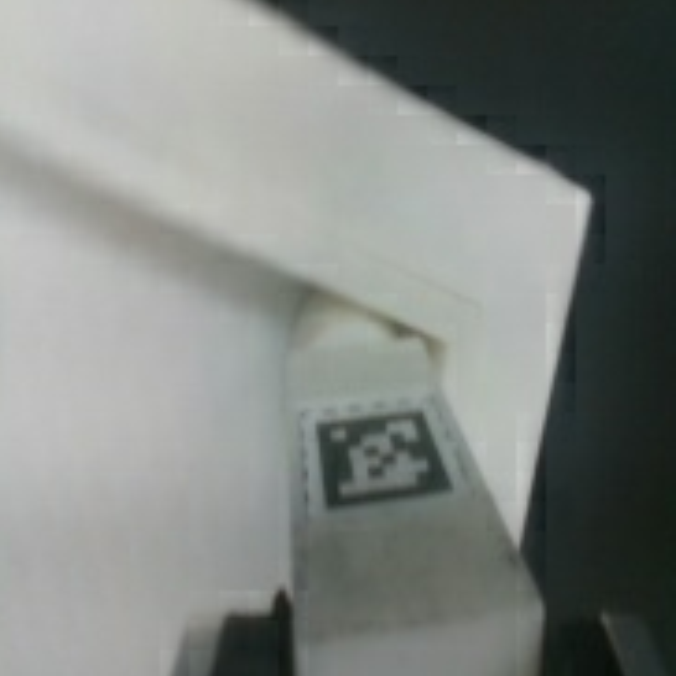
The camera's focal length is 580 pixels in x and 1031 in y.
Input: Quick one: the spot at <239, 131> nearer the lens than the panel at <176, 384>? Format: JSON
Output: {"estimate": true}
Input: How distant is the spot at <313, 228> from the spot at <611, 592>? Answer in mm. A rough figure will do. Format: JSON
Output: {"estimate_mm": 120}
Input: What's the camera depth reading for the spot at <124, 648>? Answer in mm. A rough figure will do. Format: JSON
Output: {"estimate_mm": 177}
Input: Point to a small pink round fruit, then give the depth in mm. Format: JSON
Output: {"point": null, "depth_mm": null}
